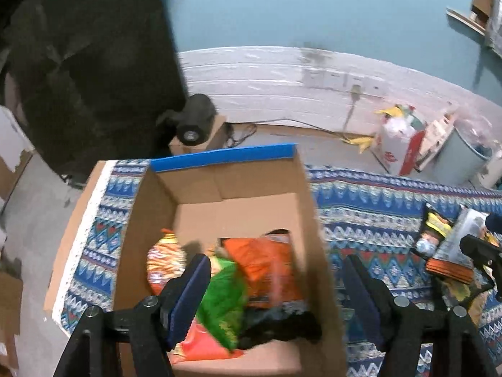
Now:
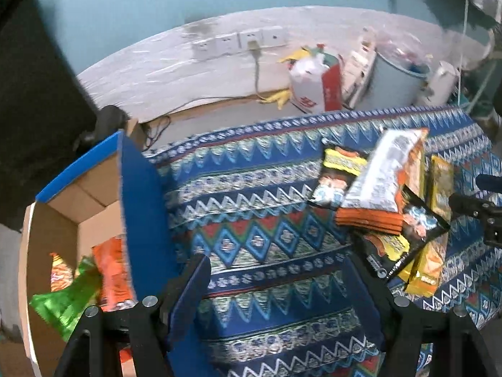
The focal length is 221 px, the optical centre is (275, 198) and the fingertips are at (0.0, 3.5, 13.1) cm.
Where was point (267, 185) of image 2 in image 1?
[386, 228]
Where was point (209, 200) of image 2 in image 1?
[347, 228]
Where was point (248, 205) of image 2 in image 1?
[372, 240]
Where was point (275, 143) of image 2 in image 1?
[394, 196]
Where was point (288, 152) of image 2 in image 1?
[401, 206]
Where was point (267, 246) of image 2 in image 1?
[381, 275]
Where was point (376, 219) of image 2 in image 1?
[455, 271]
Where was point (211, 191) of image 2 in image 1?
[349, 221]
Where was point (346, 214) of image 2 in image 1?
[434, 264]
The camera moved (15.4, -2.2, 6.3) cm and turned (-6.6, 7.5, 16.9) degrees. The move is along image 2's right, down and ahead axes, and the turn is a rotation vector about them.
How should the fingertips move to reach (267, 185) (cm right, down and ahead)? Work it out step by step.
Same point in image 1: (386, 228)
Lens distortion: too large to triangulate
Depth ≈ 29.6 cm
Right of the camera = (x - centre x) · depth / focal length = (267 - 275) · 29.6 / 221 = -1.1 cm
Down from the camera = (y - centre y) · depth / focal length = (185 - 198) · 29.6 / 221 = -1.7 cm
From the fingertips = (right, down, depth) - fingertips = (-1.1, -1.7, 29.6) - (0.0, 3.5, 13.1) = (-1.1, -5.2, 16.5) cm
Is that point where the fingertips would close? no
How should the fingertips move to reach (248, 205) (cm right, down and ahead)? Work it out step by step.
Same point in image 1: (372, 240)
Lens distortion: too large to triangulate
Depth ≈ 28.0 cm
Right of the camera = (x - centre x) · depth / focal length = (248 - 275) · 28.0 / 221 = -3.4 cm
Down from the camera = (y - centre y) · depth / focal length = (205 - 198) · 28.0 / 221 = 0.9 cm
From the fingertips = (right, down, depth) - fingertips = (-3.4, 0.9, 28.0) - (0.0, 3.5, 13.1) = (-3.4, -2.6, 14.9) cm
Is that point where the fingertips would close? no
